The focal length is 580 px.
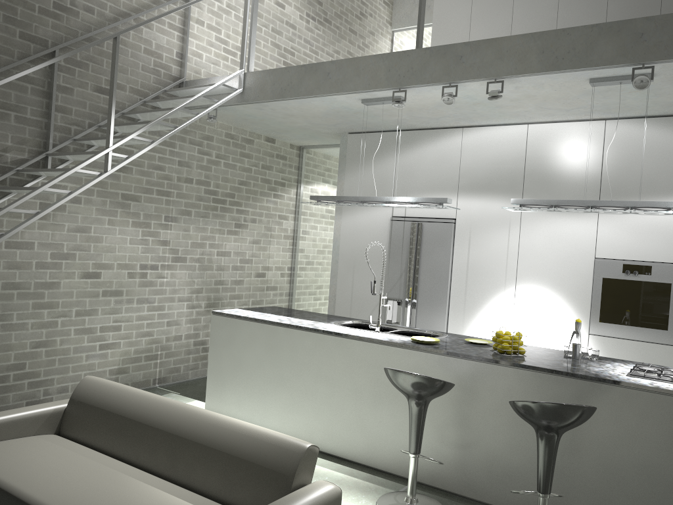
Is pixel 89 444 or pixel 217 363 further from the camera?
pixel 217 363

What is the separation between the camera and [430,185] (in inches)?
247

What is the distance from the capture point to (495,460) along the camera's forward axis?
12.7ft

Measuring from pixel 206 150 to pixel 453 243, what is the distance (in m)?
2.97

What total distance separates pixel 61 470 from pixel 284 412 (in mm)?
2137

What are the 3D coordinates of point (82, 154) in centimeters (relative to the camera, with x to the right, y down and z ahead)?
(-207, -80, 474)

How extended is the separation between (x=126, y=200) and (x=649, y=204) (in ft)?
15.1

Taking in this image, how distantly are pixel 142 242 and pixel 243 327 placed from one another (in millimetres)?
1646

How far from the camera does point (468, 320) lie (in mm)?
5978

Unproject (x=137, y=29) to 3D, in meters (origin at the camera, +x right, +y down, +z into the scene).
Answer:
(-1.98, -2.20, 5.77)

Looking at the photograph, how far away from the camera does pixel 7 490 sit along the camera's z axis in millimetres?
2733

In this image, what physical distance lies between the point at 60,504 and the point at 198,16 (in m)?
5.33

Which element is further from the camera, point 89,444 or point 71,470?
point 89,444

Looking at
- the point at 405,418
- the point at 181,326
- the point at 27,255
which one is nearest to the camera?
the point at 405,418

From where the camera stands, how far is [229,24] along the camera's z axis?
680 cm

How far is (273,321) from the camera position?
4.96 meters

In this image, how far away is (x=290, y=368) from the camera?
4836mm

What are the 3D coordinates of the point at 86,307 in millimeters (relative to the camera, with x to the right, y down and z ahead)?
(-2368, 520, 5518)

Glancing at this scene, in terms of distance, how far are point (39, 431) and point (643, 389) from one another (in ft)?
11.8

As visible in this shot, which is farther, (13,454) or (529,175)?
(529,175)

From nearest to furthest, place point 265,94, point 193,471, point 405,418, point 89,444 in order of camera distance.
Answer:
point 193,471 < point 89,444 < point 405,418 < point 265,94

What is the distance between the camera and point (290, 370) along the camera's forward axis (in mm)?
4836

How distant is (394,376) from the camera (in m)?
3.60
